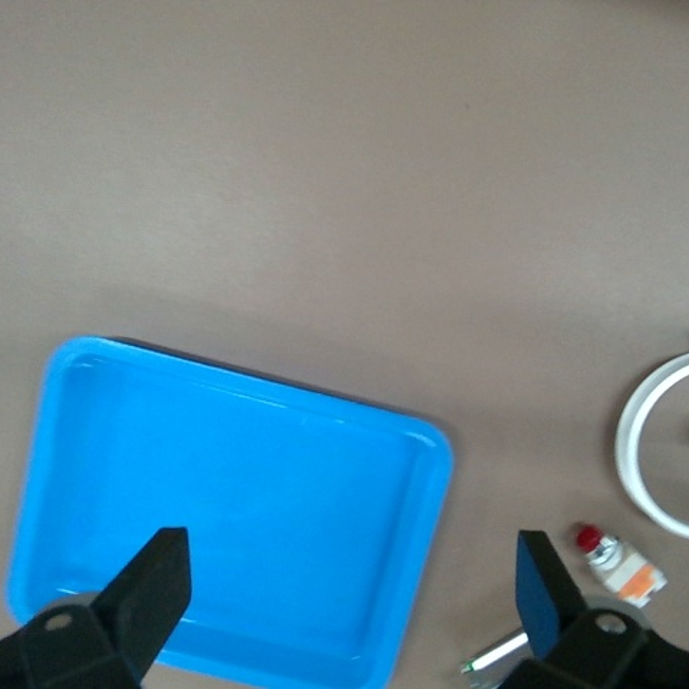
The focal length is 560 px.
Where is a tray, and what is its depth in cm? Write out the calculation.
Position in the image: (305, 494)
Edge pixels: (27, 471), (420, 575)
Span in the image = √((420 - 27)² + (575 - 471)²) = 407 px
Physical span ≈ 33.4 cm
Distance = focal length · physical span / span in the image = 560 · 33.4 / 407 = 46.0 cm
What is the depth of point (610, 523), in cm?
49.5
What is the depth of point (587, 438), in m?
0.484
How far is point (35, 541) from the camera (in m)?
0.460
